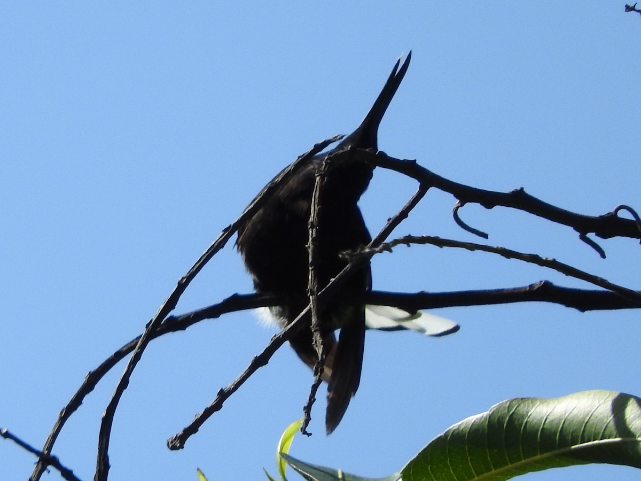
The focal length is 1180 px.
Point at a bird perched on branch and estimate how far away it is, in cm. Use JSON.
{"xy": [334, 237], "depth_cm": 27.0}
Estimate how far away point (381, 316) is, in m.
0.283
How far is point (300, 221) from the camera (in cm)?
27.0
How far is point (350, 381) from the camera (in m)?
0.273
